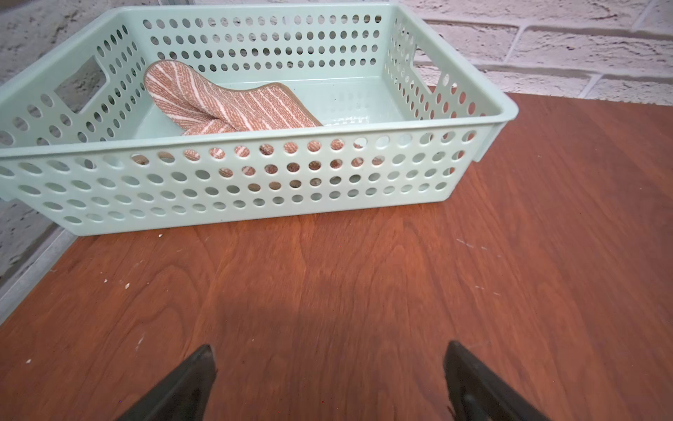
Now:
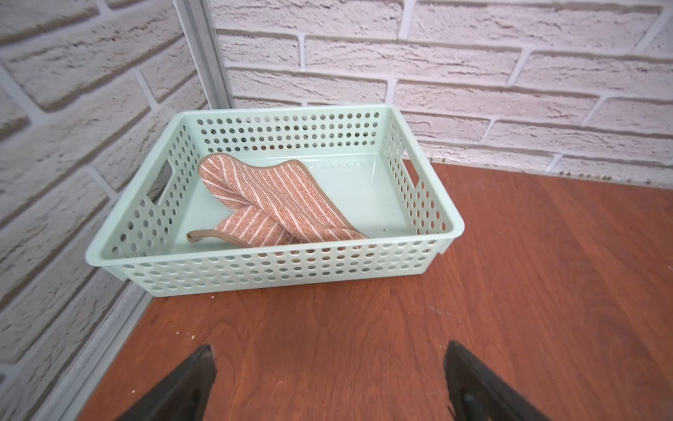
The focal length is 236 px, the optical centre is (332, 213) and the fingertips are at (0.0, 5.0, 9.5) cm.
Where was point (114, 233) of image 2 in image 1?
out of view
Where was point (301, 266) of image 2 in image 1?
[279, 180]
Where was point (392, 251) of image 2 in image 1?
[410, 153]
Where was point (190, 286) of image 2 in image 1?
[122, 217]
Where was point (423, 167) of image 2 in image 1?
[447, 55]
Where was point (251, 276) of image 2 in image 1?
[209, 199]
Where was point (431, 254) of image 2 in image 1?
[463, 162]
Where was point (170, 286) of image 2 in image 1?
[92, 215]
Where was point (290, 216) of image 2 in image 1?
[265, 126]
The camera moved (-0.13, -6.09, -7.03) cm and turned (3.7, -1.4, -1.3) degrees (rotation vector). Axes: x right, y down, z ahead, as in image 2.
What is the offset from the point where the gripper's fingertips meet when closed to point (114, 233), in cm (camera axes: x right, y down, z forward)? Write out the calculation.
Match in image 1: out of view, so can't triangulate
Estimated depth ~ 21.6 cm
Right of the camera = (x - centre x) * depth / focal length = (114 - 332) * 21.6 / 236 = -20.0 cm
Down from the camera = (y - centre y) * depth / focal length = (233 - 213) * 21.6 / 236 = 1.8 cm
From the fingertips = (right, down, depth) - fingertips = (-20.0, 1.8, 21.6) - (0.0, 5.0, 9.5) = (-20.0, -3.2, 12.1) cm
Between the fingers? no
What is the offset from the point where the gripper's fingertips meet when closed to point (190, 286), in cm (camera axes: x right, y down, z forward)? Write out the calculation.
Match in image 1: (122, 217)
Lens distortion: small
With the camera's turn undone = (122, 217) rotated by (-3.7, 1.4, 1.3) degrees = (131, 227)
Parallax in x = 131 - 190 = -59 px
Pixels from centre = 131 - 332 = -201 px
Depth = (focal length * move right - pixels from centre * move ahead) / parallax = (236 * (-0.13) - (-201) * (-7.03)) / (-59) = (-30.68 - 1413.03) / (-59) = -1443.71 / (-59) = 24.5 cm
Right of the camera ~ -14.8 cm
Down from the camera ~ 7.1 cm
From the fingertips = (right, down, depth) - fingertips = (-14.8, 7.1, 24.5) - (0.0, 5.0, 9.5) = (-14.8, 2.1, 15.0) cm
Between the fingers? no
